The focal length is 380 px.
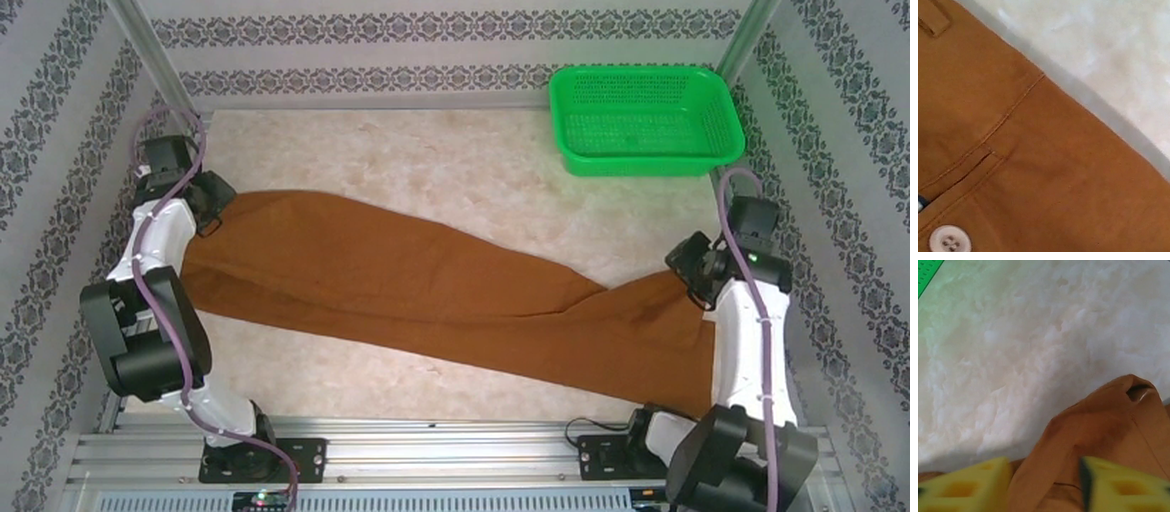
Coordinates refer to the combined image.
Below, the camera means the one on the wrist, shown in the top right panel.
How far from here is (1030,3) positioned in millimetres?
246

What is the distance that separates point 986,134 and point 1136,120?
107 millimetres

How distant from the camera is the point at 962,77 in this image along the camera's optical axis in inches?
7.58

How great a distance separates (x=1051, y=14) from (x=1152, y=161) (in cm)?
11.5

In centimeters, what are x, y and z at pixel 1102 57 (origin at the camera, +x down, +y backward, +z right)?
(-4.5, -25.2, 3.9)

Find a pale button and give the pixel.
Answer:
(949,243)

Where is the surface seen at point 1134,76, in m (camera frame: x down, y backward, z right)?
(-0.033, -0.256, 0.062)

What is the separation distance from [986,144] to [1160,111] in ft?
0.420

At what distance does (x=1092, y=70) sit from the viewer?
24.8 centimetres

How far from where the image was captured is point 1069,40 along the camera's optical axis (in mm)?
248

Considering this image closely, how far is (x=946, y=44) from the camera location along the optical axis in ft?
0.635

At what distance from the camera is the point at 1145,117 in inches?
9.90

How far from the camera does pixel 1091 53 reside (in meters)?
0.250

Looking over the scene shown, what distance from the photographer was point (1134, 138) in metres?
0.246

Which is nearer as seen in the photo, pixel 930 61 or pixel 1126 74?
pixel 930 61

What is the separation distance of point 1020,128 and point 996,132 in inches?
0.51
